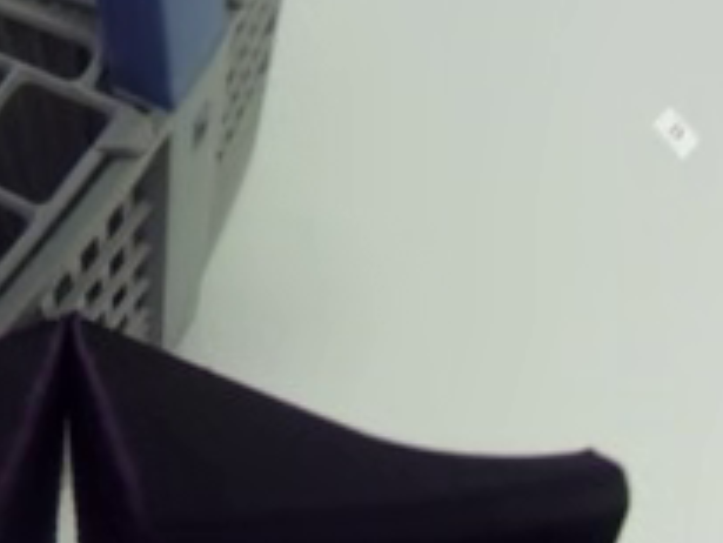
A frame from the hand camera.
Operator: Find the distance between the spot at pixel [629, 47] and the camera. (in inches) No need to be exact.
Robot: That's 12 in.
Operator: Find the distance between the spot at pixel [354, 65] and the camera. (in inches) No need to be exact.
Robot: That's 11 in.
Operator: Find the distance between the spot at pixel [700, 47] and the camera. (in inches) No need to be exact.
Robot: That's 12 in.
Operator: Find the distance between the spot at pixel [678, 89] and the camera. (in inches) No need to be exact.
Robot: That's 12 in.
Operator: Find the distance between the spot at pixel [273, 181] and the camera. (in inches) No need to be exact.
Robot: That's 10 in.
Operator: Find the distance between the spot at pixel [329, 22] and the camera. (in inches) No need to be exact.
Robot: That's 11 in.
